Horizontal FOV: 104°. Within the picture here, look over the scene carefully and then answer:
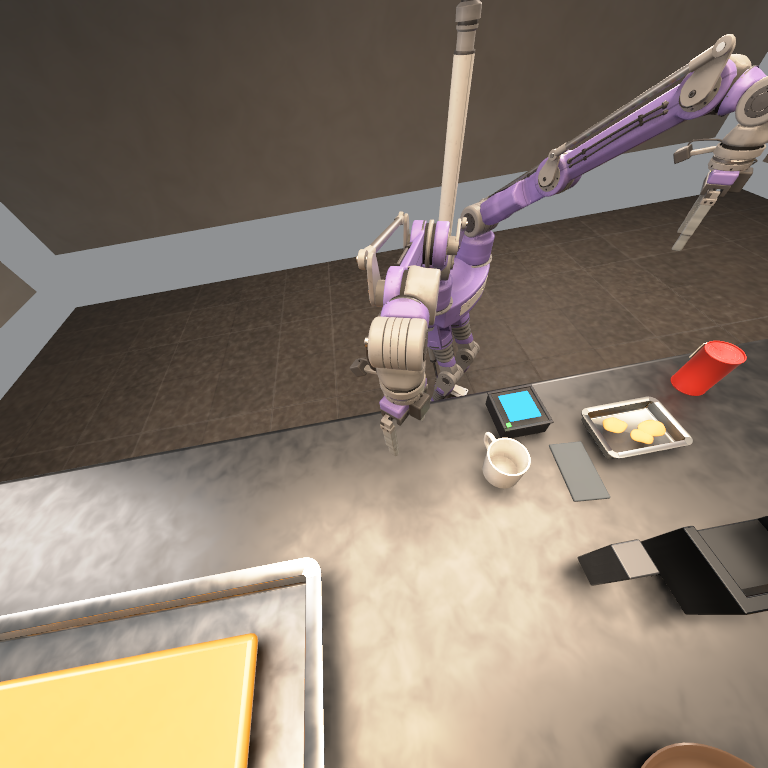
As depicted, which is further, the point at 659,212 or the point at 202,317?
the point at 659,212

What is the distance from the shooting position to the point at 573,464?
707mm

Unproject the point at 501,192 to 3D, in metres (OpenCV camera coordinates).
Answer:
(0.405, -0.660, 1.018)

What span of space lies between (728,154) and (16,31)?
16.855ft

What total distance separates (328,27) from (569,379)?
161.25 inches

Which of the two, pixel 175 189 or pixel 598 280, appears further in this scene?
pixel 175 189

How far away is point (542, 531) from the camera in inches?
25.02

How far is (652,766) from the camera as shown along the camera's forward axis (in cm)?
41.8

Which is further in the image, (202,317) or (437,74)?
(437,74)

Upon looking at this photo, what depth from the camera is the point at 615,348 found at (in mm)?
2027

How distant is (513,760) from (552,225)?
3824 mm

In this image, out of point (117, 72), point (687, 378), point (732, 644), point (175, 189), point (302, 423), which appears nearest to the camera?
point (732, 644)

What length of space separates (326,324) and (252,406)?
2.984 feet

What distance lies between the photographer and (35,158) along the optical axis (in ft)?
10.630

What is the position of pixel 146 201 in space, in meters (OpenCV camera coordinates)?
(-2.966, -2.279, 3.689)

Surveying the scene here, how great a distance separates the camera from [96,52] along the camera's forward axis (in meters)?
2.752

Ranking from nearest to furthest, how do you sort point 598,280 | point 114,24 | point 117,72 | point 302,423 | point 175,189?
point 302,423 < point 598,280 < point 114,24 < point 117,72 < point 175,189

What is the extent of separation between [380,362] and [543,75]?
4.905m

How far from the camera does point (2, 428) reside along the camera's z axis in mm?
2169

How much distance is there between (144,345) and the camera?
259.3cm

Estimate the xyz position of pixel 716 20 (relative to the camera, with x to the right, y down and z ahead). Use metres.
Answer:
(3.612, -3.949, 3.209)

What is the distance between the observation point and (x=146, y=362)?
2.451 metres

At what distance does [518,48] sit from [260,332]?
4.049m
